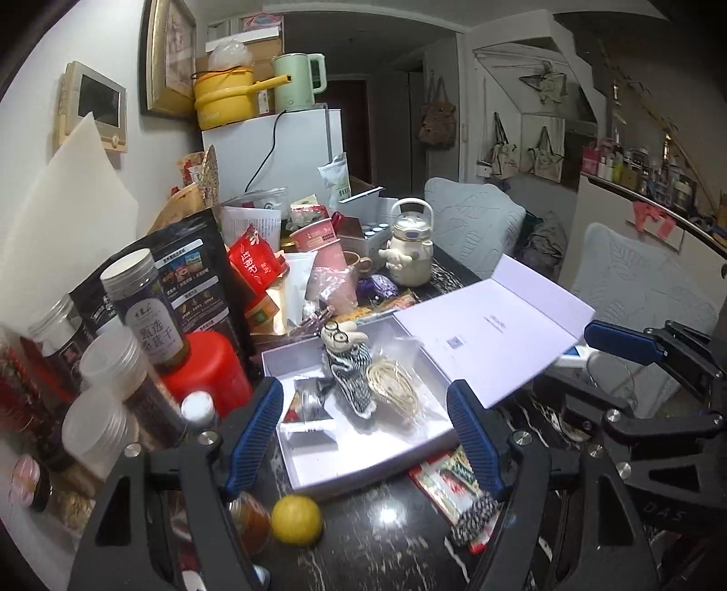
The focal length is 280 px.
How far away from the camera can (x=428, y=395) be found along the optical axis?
1.255 ft

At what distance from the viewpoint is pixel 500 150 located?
1676 mm

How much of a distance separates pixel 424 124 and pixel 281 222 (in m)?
2.068

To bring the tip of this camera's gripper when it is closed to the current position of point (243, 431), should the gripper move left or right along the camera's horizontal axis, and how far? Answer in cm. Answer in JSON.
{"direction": "left", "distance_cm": 3.8}

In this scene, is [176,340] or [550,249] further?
[550,249]

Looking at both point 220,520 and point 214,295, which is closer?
point 220,520

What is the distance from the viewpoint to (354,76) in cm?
280.6

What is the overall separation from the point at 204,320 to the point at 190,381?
119mm

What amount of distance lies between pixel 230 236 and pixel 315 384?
1.240 feet

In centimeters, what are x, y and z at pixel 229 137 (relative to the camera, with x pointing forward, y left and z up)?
(75.8, 45.9, 58.9)

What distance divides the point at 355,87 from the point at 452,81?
6.668ft

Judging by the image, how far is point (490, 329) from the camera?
39.2 centimetres

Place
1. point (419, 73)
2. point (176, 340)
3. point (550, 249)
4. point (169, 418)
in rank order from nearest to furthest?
point (169, 418) < point (176, 340) < point (550, 249) < point (419, 73)

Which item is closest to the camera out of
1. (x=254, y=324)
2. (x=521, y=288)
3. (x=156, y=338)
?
(x=156, y=338)

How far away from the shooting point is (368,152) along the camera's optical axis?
3.495m

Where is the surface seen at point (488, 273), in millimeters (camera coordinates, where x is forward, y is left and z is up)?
(661, -324, 85)

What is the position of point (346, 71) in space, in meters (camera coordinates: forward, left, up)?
(2.676, 0.202, 3.078)

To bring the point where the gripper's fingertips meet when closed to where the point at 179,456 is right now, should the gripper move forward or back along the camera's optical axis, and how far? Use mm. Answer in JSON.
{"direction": "back", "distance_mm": 65}

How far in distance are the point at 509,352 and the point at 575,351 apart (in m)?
0.119

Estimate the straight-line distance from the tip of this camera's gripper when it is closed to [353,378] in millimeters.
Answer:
233

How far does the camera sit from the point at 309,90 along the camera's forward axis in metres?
0.769

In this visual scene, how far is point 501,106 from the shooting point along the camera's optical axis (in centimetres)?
155.2

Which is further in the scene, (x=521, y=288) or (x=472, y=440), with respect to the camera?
(x=521, y=288)

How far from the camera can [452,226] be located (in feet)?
2.685

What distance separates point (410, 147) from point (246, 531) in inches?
134.14

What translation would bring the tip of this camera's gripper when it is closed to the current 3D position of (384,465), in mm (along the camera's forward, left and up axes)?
(132, -24, -134)

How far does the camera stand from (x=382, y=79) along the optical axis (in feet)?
8.835
